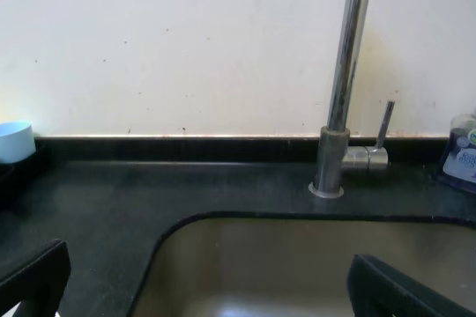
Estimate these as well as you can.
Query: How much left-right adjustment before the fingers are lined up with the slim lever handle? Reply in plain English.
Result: For the slim lever handle: 197 mm to the right.
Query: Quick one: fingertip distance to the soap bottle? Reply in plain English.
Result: Close to 418 mm.
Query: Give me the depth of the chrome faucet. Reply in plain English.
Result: 334 mm, roughly.
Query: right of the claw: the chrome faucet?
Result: Yes.
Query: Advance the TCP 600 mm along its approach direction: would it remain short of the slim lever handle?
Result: No.
